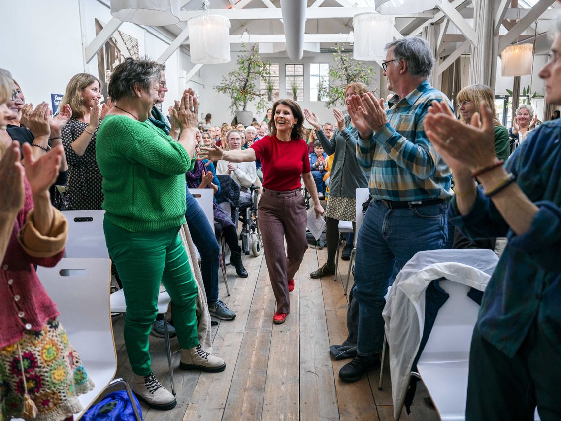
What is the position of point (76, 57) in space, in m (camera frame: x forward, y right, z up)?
(5.88, -2.72, 2.04)

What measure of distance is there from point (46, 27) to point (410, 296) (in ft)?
17.5

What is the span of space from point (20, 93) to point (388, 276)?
237cm

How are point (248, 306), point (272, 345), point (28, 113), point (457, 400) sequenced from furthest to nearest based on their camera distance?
point (248, 306) → point (272, 345) → point (28, 113) → point (457, 400)

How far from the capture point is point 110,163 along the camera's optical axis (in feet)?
6.05

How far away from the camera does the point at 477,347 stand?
3.62 ft

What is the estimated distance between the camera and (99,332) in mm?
1754

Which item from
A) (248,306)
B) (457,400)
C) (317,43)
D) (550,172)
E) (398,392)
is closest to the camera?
(550,172)

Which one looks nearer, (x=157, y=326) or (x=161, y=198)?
(x=161, y=198)

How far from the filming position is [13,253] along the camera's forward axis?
3.45 feet

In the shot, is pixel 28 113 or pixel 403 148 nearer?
pixel 403 148

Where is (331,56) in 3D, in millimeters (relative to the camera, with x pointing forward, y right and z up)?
(15847, 1868, 5604)

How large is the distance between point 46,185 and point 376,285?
1.64 m

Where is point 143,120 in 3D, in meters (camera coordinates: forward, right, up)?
(2.00, -0.62, 0.41)

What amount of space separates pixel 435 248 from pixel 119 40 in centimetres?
714

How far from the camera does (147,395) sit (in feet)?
6.90

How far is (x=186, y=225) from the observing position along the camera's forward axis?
256cm

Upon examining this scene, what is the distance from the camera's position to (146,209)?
1.90 m

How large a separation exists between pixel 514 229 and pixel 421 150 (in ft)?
3.08

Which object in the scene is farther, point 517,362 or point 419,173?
point 419,173

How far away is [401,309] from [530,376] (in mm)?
706

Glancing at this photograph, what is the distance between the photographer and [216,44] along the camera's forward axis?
4793 millimetres

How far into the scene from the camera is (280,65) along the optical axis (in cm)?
1613
